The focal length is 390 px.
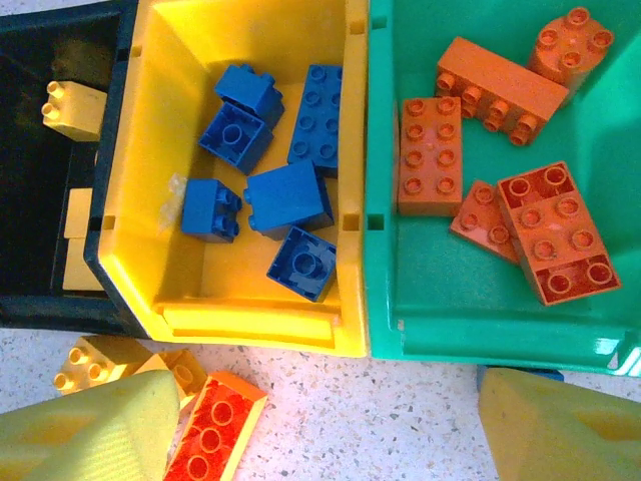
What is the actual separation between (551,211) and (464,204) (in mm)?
43

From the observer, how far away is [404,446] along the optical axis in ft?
0.688

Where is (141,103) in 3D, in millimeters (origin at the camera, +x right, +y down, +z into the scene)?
(-89, -70, 192)

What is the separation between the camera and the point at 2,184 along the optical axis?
244 mm

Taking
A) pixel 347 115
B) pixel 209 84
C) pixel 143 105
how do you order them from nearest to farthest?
pixel 347 115, pixel 143 105, pixel 209 84

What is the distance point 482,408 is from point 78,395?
88 mm

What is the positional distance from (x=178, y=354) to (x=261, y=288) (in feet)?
0.211

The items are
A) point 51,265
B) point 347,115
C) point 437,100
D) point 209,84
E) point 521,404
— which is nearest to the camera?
point 521,404

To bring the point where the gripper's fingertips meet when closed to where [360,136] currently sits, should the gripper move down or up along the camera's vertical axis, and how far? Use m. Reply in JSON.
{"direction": "up", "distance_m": 0.079}

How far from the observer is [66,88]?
26.5cm

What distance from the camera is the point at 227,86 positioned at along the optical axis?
0.233 m

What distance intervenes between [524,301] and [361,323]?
0.095 metres

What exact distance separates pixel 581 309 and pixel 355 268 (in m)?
0.131

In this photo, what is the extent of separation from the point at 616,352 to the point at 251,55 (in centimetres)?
23.9

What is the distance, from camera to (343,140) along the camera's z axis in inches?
6.45

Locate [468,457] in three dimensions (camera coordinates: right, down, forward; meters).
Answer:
(0.076, 0.111, 0.202)

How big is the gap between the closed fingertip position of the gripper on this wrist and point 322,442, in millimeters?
148

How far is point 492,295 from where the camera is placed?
0.209 m

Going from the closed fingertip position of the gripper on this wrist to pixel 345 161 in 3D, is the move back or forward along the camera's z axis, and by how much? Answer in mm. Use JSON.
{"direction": "forward", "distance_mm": 69}

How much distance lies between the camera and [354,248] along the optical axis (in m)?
0.154

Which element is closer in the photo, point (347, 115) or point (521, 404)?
point (521, 404)

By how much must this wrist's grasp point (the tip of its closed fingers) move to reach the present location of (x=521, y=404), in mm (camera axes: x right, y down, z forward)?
(37, -4, -18)

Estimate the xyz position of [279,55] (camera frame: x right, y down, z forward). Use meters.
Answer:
(-0.025, -0.112, 0.230)

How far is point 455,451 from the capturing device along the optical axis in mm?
204

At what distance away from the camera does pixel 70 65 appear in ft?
0.824

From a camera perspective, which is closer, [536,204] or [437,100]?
[536,204]

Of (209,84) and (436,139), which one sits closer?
(436,139)
